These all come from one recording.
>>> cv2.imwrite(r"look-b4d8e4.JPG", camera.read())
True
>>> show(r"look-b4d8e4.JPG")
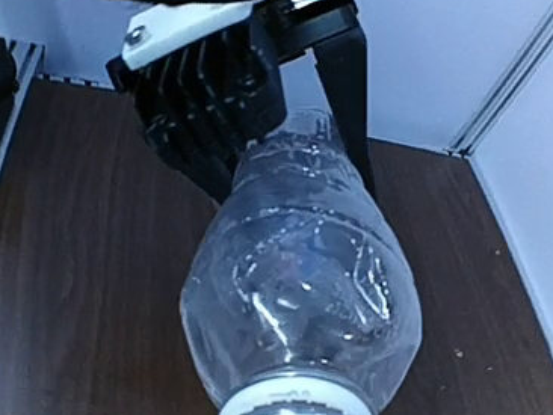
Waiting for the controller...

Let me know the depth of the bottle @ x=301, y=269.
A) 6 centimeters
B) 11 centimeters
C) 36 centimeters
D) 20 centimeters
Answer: B)
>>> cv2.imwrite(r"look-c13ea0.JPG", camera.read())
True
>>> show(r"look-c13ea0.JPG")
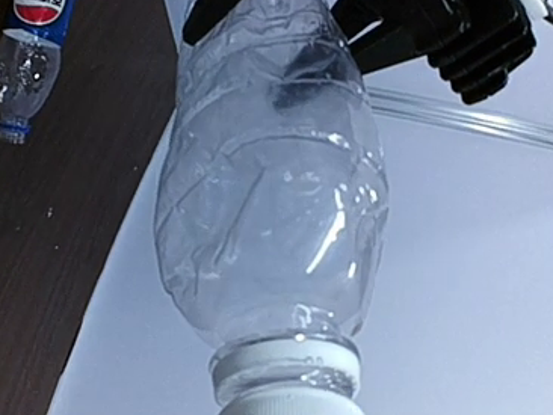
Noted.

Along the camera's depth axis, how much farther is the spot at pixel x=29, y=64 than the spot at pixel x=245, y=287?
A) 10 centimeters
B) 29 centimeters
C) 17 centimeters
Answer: B)
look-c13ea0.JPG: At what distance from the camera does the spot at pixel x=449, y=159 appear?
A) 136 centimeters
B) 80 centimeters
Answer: B)
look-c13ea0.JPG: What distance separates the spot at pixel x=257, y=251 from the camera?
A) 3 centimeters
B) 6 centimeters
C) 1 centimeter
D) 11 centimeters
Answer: D)
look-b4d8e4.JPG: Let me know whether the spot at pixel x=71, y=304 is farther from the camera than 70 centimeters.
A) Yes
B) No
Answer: B)
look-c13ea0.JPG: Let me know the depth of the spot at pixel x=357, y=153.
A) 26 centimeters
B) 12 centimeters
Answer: B)
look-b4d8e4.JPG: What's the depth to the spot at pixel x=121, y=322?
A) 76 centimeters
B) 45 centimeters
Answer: B)
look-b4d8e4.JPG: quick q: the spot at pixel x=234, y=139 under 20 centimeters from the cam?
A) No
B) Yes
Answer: B)
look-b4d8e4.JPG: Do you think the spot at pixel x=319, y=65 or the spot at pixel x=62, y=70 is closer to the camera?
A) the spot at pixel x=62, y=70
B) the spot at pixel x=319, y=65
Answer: B)
